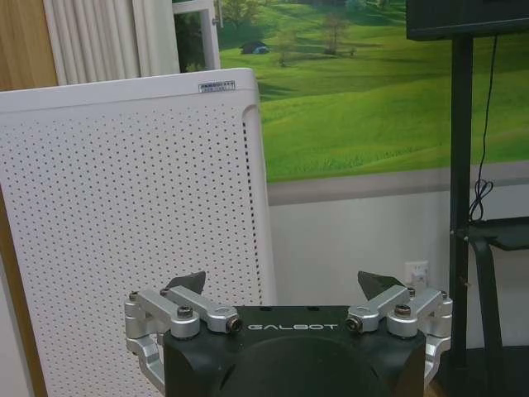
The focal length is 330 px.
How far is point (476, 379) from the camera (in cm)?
107.8
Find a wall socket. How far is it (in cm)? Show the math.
Location: (416, 270)
Opposite edges: (404, 274), (427, 275)
Size in pixels = √((427 − 404)² + (275 − 274)²) = 23 px
Real size ≈ 8.0 cm
Distance from the camera = focal length × real size / size in pixels = 330 × 8.0 / 23 = 114.8 cm
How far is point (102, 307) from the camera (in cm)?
71.4
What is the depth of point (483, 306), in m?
0.93
